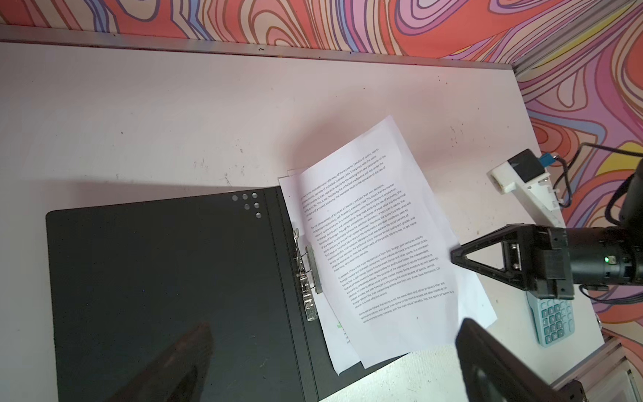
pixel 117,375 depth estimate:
25.6 cm
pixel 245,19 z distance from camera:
41.7 cm
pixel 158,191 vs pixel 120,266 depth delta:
7.8 cm
